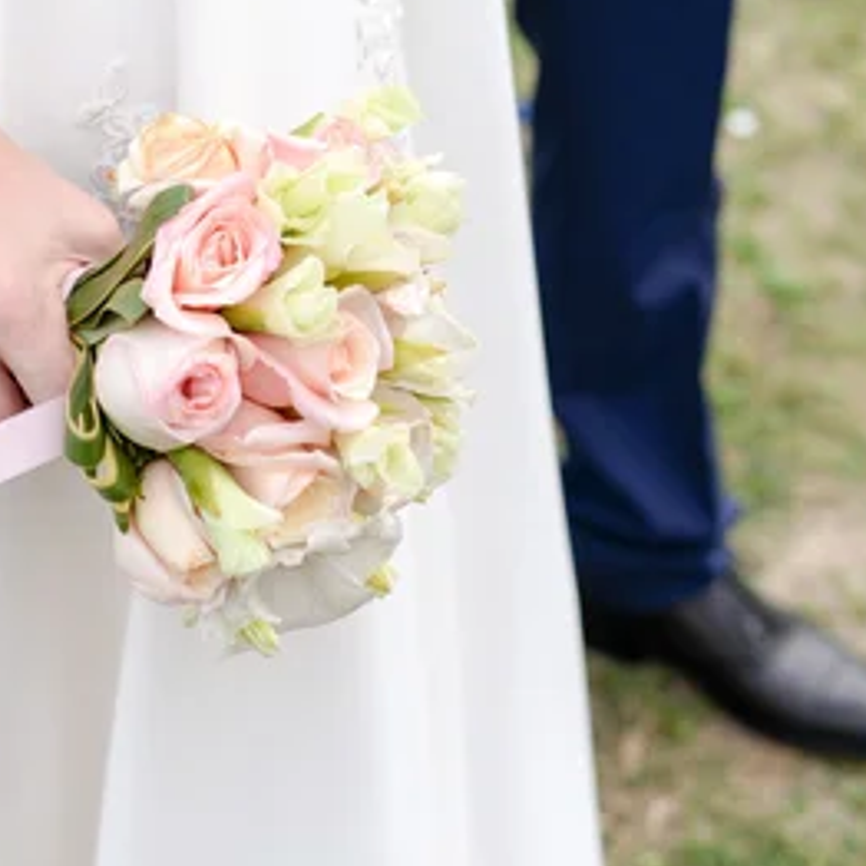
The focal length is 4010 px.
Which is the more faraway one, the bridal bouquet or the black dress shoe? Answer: The black dress shoe
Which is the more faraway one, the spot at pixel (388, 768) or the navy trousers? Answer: The navy trousers
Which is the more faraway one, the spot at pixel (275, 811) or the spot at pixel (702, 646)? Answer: The spot at pixel (702, 646)
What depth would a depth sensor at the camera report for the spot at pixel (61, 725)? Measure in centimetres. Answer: 198 centimetres
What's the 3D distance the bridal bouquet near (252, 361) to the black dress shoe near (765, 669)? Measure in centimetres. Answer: 113 centimetres
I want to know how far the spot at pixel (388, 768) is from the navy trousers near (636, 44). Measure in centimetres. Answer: 71 centimetres
